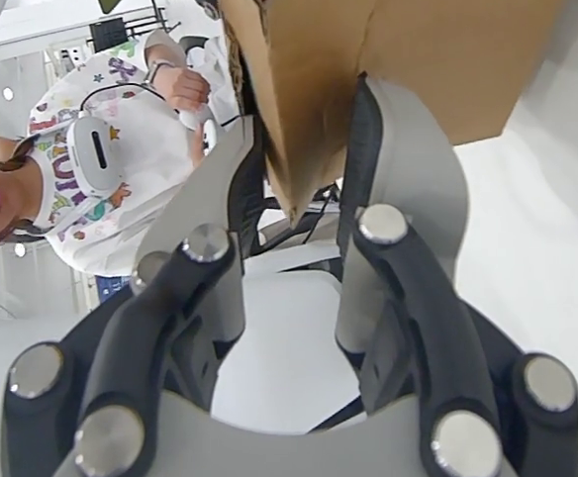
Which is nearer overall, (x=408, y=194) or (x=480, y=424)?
(x=480, y=424)

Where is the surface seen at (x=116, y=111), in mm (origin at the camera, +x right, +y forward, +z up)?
(-342, 907, 250)

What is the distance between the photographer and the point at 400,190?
0.307 ft

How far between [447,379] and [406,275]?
17 millimetres

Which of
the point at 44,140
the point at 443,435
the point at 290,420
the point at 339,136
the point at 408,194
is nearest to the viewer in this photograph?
the point at 443,435

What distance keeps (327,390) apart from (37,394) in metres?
0.495

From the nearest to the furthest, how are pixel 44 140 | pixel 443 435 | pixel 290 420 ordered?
pixel 443 435
pixel 290 420
pixel 44 140

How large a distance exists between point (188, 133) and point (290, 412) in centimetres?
58.2

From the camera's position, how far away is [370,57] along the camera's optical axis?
0.104m

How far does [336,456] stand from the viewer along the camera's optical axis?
67mm

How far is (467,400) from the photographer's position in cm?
6.8

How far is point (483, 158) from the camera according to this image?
18.4 centimetres

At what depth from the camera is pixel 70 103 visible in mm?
923

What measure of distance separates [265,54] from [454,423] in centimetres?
7.1

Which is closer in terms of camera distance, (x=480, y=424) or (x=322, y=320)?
(x=480, y=424)

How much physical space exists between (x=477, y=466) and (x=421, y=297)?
0.024 metres

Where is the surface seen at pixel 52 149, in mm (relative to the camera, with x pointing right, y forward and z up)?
(-459, 911, 172)

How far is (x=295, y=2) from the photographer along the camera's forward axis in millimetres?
83

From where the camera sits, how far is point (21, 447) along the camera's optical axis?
69 mm

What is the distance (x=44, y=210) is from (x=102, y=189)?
13.9 centimetres

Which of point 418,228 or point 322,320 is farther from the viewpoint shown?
point 322,320

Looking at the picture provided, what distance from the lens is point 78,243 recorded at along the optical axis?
94.3 centimetres

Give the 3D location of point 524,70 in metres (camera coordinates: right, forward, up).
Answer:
(0.068, 0.126, 0.048)
